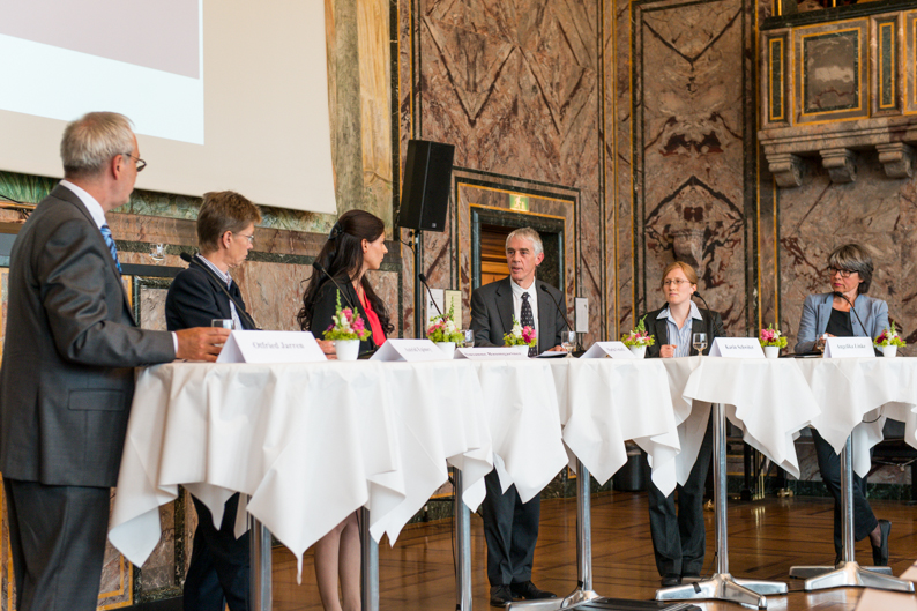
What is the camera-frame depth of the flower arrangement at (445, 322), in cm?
331.1
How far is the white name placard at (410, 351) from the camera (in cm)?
286.5
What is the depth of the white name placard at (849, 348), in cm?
435.2
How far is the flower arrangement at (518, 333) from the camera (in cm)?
361.9
